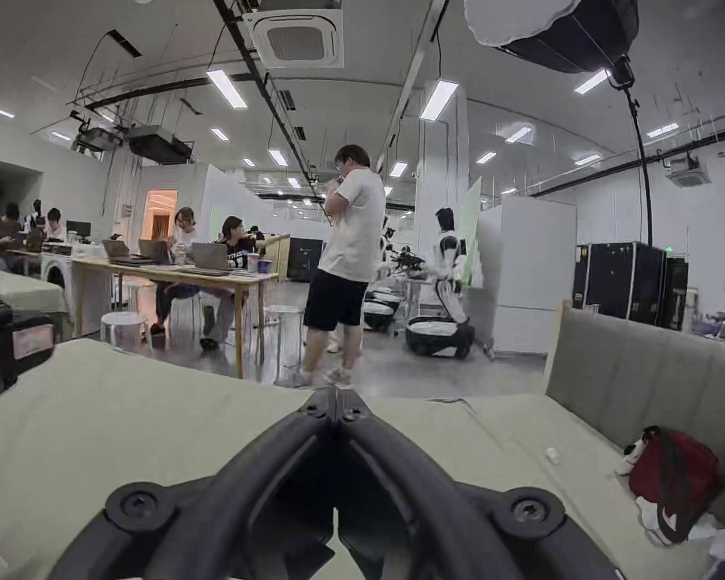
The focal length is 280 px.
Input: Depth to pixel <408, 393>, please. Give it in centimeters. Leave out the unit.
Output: 196.5
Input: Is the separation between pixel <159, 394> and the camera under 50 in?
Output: yes
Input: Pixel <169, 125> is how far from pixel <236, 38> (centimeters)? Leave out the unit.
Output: 475.6
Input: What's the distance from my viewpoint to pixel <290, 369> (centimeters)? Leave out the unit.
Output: 217.2
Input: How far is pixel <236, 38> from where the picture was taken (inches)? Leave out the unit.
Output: 88.9
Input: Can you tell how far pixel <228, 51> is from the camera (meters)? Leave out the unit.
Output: 3.362
